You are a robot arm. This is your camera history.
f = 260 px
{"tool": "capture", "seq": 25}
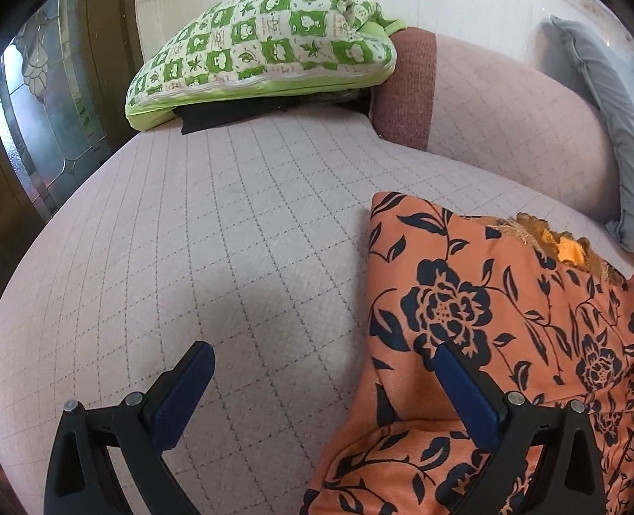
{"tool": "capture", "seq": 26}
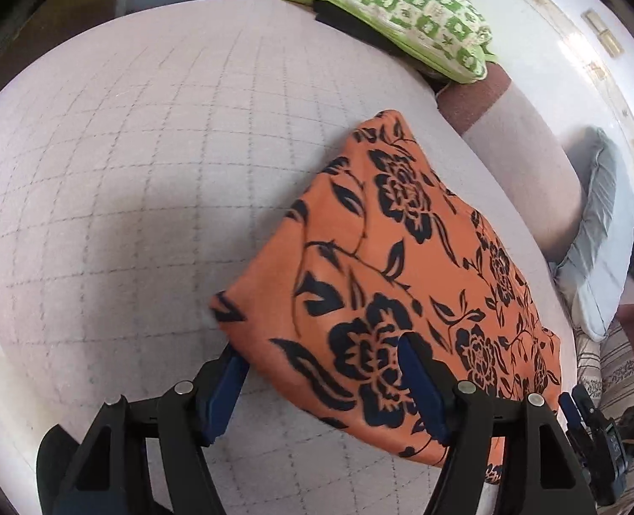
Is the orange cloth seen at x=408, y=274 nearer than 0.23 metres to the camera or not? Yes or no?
yes

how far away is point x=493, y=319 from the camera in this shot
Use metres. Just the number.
0.202

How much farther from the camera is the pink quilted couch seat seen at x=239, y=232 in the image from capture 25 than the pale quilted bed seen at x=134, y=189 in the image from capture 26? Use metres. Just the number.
0.100

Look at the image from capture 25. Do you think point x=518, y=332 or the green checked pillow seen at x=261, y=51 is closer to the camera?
point x=518, y=332

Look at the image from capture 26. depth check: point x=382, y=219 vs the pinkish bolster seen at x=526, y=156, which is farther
pinkish bolster seen at x=526, y=156

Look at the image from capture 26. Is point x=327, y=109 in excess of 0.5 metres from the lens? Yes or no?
no

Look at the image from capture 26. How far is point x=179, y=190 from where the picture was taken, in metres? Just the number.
0.146

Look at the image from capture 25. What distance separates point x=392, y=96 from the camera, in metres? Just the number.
0.364

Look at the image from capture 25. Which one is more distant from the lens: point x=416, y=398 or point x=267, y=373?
point x=267, y=373

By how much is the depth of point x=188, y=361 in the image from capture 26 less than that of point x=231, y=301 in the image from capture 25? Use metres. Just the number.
0.070

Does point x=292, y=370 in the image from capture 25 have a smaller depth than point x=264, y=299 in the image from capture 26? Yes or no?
no

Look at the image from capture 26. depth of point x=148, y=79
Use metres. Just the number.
0.169

